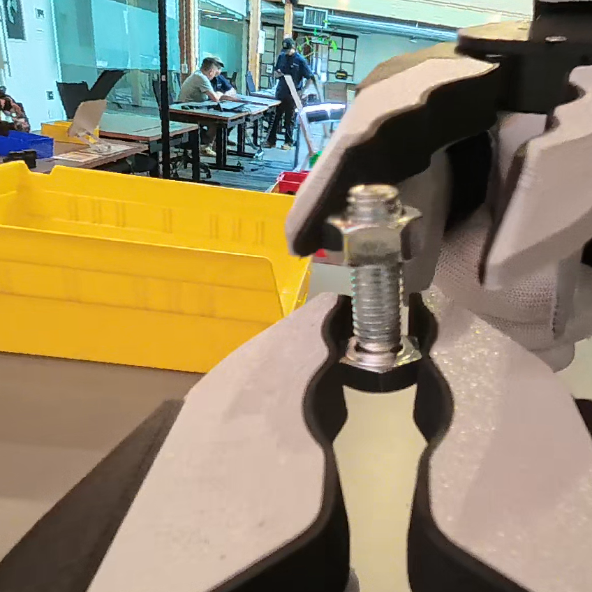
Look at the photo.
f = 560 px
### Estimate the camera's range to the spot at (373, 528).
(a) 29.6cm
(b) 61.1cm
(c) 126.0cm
a

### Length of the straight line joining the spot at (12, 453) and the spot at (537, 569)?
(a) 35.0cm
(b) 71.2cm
a

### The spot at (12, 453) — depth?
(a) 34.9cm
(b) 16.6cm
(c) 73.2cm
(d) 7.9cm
a

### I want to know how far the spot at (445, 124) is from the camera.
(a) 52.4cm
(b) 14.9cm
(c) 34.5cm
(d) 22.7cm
b

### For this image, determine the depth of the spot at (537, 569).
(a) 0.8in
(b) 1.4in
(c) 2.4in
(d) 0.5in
c

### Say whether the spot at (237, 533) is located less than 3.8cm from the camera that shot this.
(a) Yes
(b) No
b

